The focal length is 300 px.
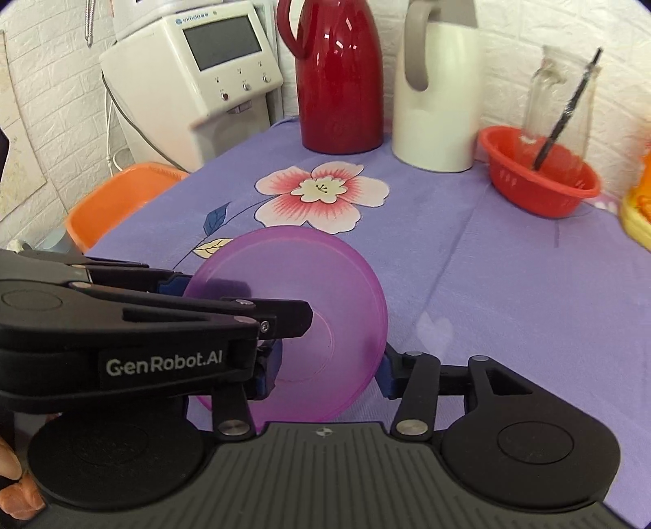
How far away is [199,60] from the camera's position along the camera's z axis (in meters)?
0.402

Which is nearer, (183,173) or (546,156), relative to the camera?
(546,156)

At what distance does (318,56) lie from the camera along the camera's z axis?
0.345m

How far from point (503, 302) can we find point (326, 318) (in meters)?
0.181

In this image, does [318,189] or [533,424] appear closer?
[533,424]

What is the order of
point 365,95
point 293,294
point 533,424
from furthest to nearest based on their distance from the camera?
point 365,95
point 293,294
point 533,424

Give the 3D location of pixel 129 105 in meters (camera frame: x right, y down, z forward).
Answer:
(-0.475, -0.384, 0.540)

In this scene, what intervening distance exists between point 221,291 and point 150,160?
2.379 feet

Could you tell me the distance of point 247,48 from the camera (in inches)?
18.32

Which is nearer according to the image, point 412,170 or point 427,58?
point 427,58

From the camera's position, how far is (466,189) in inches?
13.61

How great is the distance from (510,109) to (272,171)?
39.0 centimetres

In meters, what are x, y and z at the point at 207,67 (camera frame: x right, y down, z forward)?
(-0.208, -0.344, 0.417)

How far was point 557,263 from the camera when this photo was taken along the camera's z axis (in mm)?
253

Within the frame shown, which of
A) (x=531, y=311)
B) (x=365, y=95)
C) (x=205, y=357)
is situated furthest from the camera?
(x=365, y=95)

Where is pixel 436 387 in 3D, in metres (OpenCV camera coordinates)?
(0.030, 0.033, 0.074)

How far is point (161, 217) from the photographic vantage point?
0.345 meters

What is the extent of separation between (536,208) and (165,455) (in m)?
0.394

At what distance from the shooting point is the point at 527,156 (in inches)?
11.88

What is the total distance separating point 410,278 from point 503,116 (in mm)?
360

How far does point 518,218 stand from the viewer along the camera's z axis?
0.305m

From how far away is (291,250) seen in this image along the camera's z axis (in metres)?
0.136

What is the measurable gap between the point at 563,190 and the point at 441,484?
335 mm
